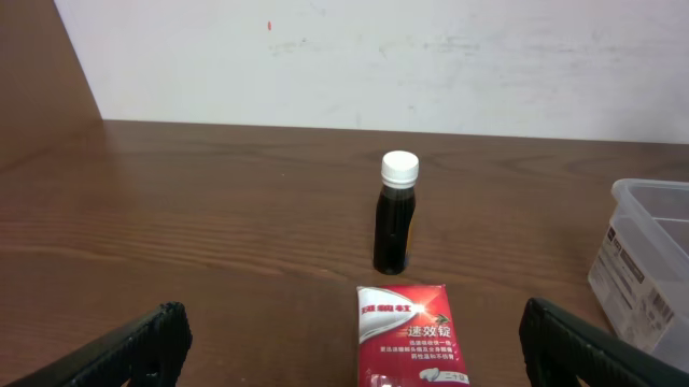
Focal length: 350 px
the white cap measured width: 29 mm
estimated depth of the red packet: 224 mm
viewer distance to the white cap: 280 mm
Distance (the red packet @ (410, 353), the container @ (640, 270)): 168 mm
